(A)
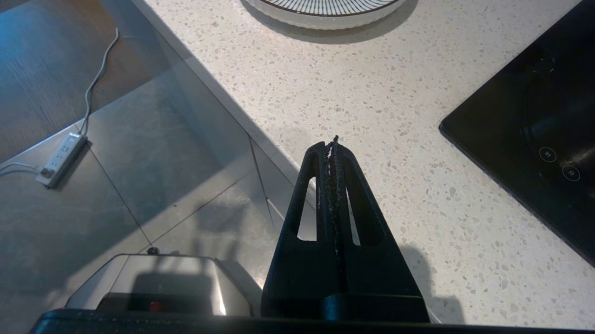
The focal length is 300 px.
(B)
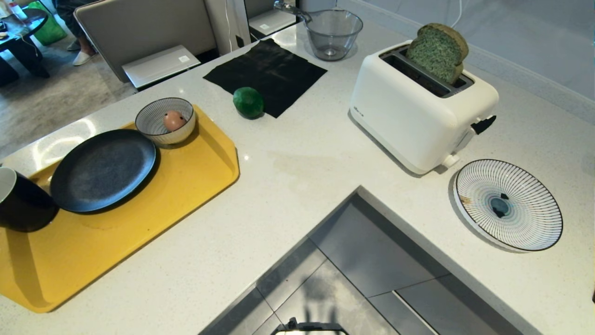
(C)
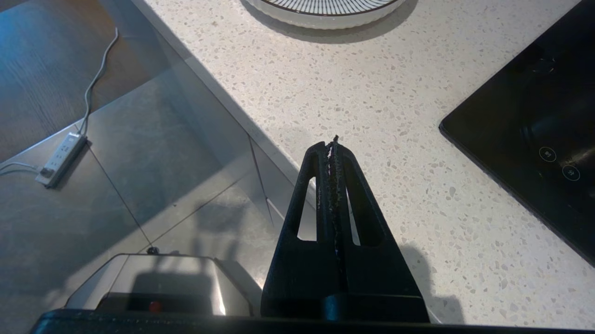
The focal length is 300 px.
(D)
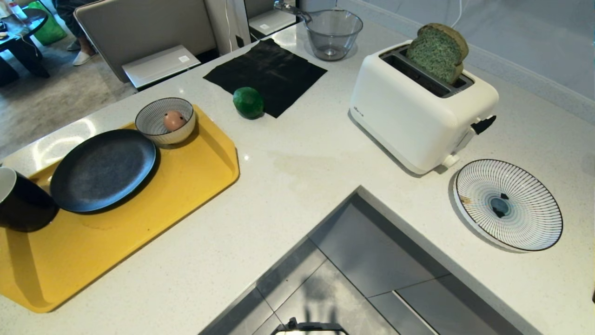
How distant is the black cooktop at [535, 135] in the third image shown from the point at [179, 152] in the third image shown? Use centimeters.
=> The segment joining the point at [179, 152] in the third image shown and the black cooktop at [535, 135] in the third image shown has a length of 106.7 centimeters.
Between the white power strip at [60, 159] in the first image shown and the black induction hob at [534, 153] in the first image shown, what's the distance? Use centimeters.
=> As the crow flies, the white power strip at [60, 159] in the first image shown to the black induction hob at [534, 153] in the first image shown is 127.8 centimeters.
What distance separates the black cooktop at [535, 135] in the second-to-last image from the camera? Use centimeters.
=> The depth of the black cooktop at [535, 135] in the second-to-last image is 22.2 centimeters.
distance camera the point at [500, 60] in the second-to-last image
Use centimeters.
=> Seen from the camera, the point at [500, 60] in the second-to-last image lies at a depth of 25.8 centimeters.
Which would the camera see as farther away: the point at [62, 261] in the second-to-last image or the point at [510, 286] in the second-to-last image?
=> Checking the point at [62, 261] in the second-to-last image against the point at [510, 286] in the second-to-last image, the farther from the camera turns out to be the point at [62, 261] in the second-to-last image.
